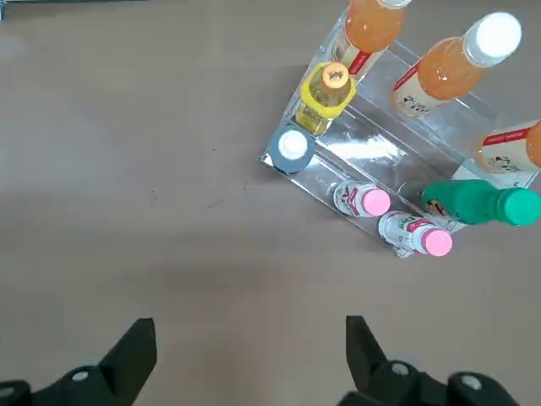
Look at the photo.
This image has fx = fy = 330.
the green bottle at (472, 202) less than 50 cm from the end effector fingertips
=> Yes.
